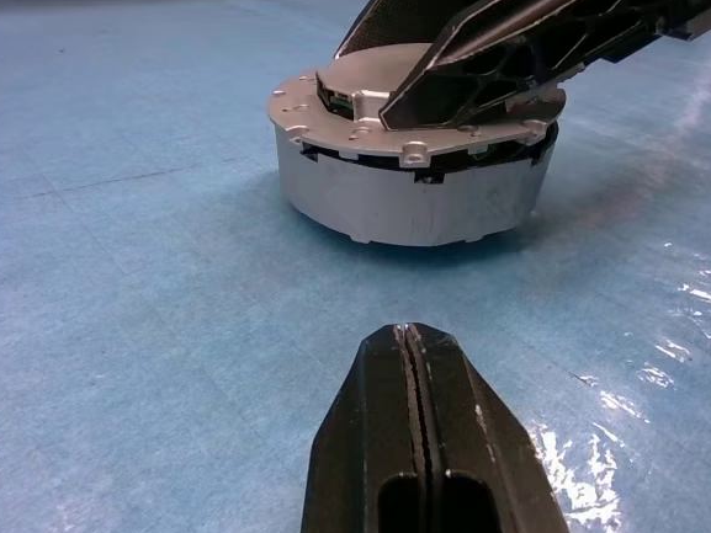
depth of the lid seen at x=334, y=113: 14.8 cm
the lid seen at x=334, y=113–the motor housing seen at x=408, y=204 distance: 3.7 cm
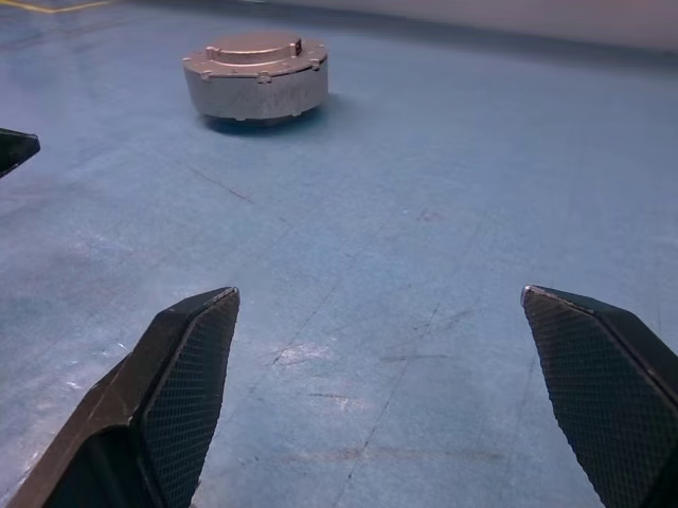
depth of the housing seen at x=256, y=76: 25.1 cm
the spot at pixel x=135, y=255–the housing seen at x=256, y=76 distance: 13.2 cm
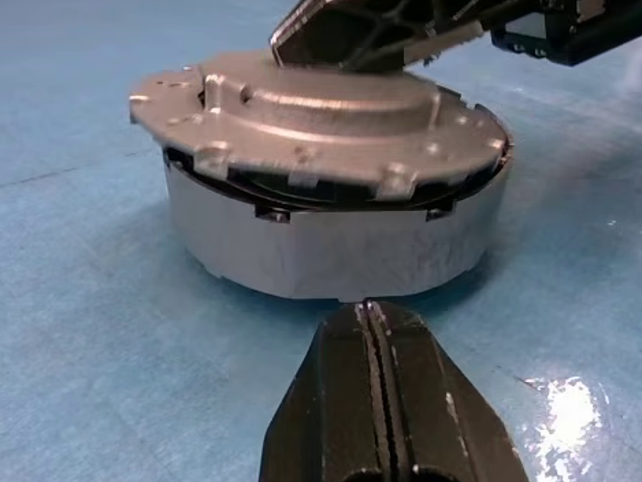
depth of the spot at pixel x=455, y=296: 14.9 cm
the spot at pixel x=455, y=296–the motor housing seen at x=336, y=238 distance: 5.1 cm
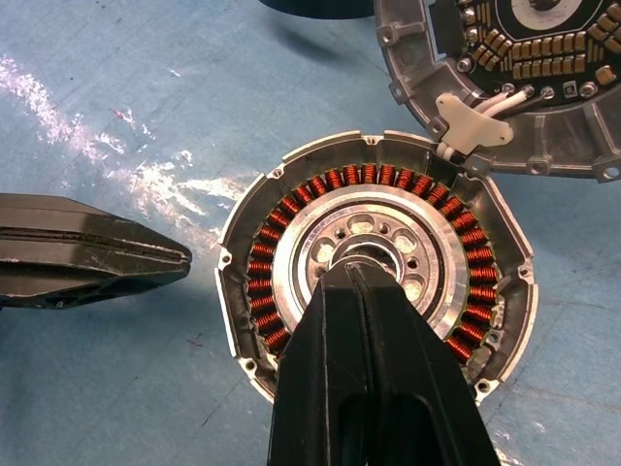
depth of the spot at pixel x=130, y=286: 12.0 cm
the motor housing seen at x=444, y=283–the spot at pixel x=276, y=233 distance: 5.7 cm
